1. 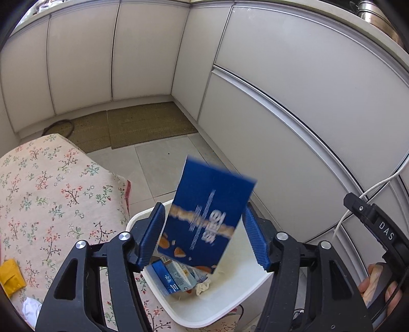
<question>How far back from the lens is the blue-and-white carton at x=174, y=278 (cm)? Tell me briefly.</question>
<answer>Depth: 33.4 cm.</answer>
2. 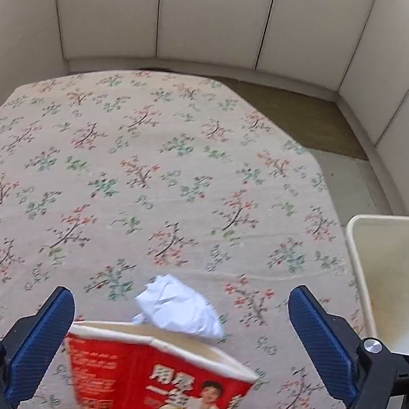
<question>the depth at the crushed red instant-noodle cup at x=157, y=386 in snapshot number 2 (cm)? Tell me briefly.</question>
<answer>Approximately 17.8 cm.</answer>
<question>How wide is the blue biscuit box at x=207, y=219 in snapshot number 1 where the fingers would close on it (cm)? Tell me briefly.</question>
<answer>Roughly 4.9 cm.</answer>
